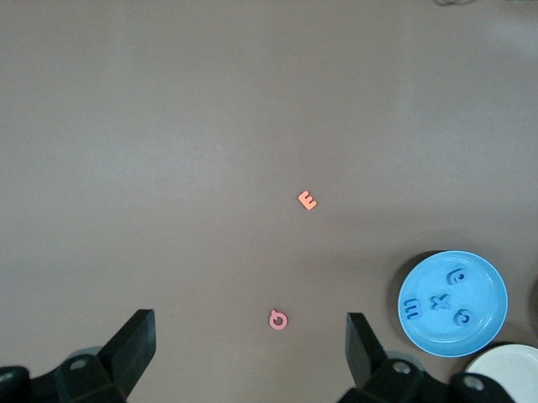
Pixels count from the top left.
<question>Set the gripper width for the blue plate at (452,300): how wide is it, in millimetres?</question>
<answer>About 192 millimetres.</answer>
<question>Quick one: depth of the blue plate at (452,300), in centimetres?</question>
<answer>About 60.4 centimetres.</answer>
